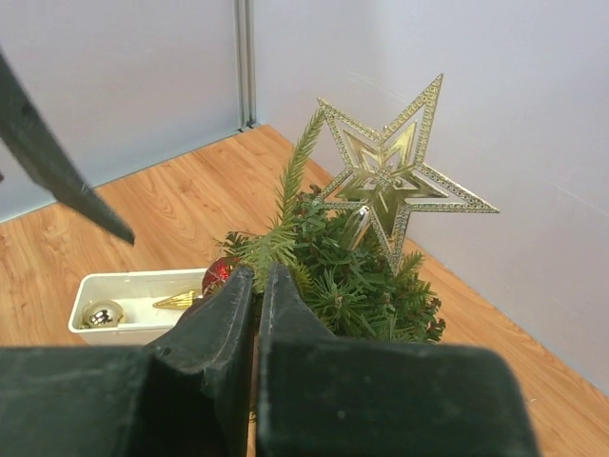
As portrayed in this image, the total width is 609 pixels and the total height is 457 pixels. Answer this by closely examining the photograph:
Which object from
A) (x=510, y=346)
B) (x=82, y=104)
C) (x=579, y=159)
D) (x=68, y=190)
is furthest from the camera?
(x=82, y=104)

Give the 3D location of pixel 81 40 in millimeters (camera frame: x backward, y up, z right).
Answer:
(-703, 341, -404)

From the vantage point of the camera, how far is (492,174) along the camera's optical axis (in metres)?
0.585

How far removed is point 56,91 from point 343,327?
771 mm

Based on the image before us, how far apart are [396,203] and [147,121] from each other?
2.710 ft

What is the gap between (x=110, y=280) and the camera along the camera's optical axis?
0.596 meters

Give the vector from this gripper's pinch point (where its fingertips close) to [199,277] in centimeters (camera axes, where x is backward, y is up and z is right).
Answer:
(-46.4, -5.7, -14.3)

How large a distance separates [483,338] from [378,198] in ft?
1.730

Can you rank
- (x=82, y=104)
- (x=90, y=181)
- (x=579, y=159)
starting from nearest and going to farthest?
(x=579, y=159), (x=82, y=104), (x=90, y=181)

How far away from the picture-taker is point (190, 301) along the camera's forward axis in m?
0.611

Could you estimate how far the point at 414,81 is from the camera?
2.045ft

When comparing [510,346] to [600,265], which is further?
[510,346]

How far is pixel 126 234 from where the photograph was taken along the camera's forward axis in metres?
0.225

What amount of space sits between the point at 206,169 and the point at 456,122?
0.512 m

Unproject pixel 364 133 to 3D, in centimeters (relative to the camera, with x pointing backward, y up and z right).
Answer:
(-18.8, 4.3, 2.7)

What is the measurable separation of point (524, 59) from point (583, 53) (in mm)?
60

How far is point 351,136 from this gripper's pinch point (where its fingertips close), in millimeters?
85

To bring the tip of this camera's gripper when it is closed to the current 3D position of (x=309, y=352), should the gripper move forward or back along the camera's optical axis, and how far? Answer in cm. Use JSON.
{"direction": "back", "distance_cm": 11.4}

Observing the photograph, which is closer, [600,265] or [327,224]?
[327,224]

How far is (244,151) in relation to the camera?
92.7 cm

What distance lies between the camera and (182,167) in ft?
2.873

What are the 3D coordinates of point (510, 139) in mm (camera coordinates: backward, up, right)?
(-544, 115, 264)

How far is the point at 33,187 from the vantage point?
2.631 ft

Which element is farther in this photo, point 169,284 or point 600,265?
point 169,284

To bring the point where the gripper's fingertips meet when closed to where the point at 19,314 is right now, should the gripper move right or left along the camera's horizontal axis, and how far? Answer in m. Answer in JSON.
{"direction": "left", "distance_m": 0.425}

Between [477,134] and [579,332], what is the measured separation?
302mm

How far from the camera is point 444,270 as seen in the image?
72.1 cm
